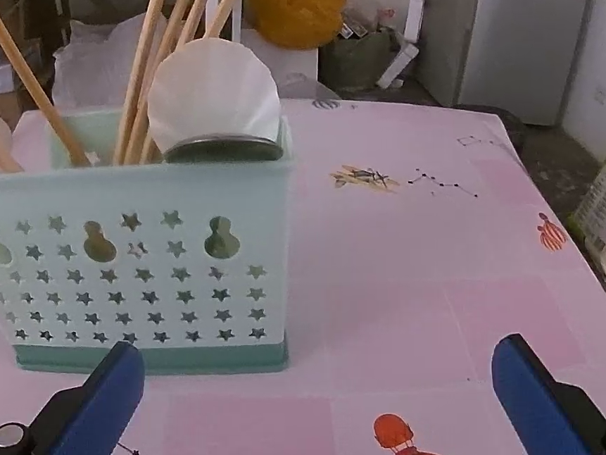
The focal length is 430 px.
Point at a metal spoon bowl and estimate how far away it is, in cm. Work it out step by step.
Location: (220, 151)
Opposite edges: (167, 150), (281, 148)
Apparent size = √((281 − 167)² + (150 − 148)²) = 114 px
Physical size ≈ 4.6 cm
Distance from the camera = focal length × physical size ÷ apparent size = 430 × 4.6 ÷ 114 = 17.4 cm
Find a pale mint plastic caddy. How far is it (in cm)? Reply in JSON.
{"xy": [108, 252], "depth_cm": 18.9}
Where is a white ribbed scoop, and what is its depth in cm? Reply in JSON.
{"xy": [215, 101], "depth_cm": 20.1}
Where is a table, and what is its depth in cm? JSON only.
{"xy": [426, 322], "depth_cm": 30.2}
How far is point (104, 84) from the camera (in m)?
1.39
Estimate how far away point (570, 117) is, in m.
1.92
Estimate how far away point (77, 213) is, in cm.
17.3
